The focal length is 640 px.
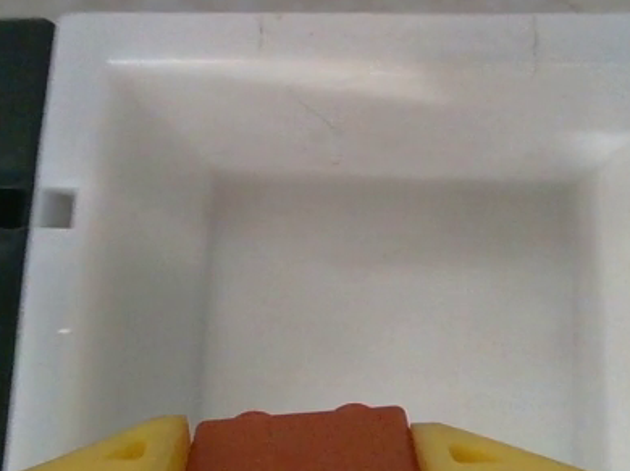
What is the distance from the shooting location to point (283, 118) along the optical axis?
13.5 cm

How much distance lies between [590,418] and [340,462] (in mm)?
100

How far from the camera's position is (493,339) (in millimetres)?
169

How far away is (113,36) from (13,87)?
20 mm

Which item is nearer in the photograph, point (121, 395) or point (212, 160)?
point (121, 395)

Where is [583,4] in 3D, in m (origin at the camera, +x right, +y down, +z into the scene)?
(0.077, -0.067, 0.182)

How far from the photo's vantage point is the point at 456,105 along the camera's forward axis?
124mm

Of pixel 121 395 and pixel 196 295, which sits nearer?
pixel 121 395

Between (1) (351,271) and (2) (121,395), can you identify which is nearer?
(2) (121,395)

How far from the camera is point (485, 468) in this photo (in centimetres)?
7.6

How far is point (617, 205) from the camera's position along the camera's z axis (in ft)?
0.468

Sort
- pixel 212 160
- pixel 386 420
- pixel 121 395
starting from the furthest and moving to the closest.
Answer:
1. pixel 212 160
2. pixel 121 395
3. pixel 386 420

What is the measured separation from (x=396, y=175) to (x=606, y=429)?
0.259 ft

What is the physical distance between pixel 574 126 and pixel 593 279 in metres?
0.047

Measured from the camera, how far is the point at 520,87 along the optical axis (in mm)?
113

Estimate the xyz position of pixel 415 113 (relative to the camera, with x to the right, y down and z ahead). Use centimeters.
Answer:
(2.0, -2.5, 12.9)

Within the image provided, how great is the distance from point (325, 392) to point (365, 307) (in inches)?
1.00

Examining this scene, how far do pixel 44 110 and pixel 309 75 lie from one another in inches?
1.85

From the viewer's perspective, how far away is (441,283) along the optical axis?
0.172m

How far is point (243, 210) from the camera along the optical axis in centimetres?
17.8

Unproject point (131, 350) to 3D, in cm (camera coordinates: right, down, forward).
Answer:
(-3.6, 2.2, 12.3)

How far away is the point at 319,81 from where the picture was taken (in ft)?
0.379

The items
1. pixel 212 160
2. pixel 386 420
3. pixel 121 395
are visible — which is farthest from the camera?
pixel 212 160
